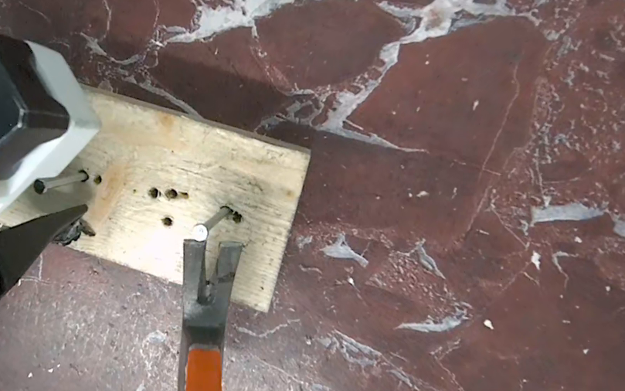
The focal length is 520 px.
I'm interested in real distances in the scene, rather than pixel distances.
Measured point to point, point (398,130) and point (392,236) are 2.1 inches apart.
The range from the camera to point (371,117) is 11.6 inches.
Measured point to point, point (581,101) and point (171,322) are 9.7 inches apart.
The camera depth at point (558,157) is 11.8 inches.
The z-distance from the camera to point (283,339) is 12.2 inches.
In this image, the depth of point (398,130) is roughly 11.7 inches.
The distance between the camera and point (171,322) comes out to 12.1 inches.
